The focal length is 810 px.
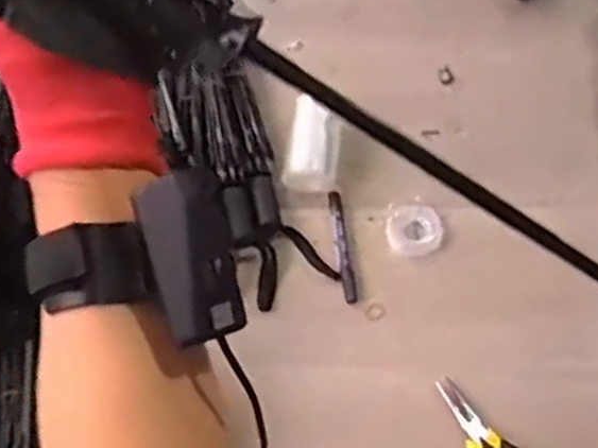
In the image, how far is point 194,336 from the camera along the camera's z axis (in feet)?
1.093

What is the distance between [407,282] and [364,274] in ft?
0.155

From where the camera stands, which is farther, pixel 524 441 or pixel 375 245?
pixel 375 245

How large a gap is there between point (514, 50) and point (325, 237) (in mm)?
329

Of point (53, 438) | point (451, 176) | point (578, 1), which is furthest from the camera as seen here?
point (578, 1)

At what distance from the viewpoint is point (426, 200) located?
0.884 meters

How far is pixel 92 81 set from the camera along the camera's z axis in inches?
14.26

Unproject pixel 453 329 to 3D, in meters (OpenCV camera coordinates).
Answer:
(0.161, 0.111, 0.835)

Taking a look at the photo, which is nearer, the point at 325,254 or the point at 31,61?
the point at 31,61

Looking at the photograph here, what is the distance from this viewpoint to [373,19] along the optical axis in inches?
39.52

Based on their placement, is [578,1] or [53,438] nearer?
[53,438]

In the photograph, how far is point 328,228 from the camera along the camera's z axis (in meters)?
0.888

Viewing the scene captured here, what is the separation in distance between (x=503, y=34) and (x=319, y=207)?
31.6 cm

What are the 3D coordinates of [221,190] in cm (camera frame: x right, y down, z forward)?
(-8.3, -3.6, 87.0)

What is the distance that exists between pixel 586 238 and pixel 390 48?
1.078ft

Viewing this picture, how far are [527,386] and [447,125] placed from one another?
0.319 m

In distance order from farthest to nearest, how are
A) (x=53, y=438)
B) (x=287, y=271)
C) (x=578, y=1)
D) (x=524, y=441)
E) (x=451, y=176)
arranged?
(x=578, y=1) > (x=287, y=271) > (x=524, y=441) > (x=451, y=176) > (x=53, y=438)

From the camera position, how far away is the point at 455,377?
820 mm

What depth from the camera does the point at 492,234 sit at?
86.0cm

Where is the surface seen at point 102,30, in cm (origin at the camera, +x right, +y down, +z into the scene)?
(-8.7, -8.6, 36.6)

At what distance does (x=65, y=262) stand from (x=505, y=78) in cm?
73.1

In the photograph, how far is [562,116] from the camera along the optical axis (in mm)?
928

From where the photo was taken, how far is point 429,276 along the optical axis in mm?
858
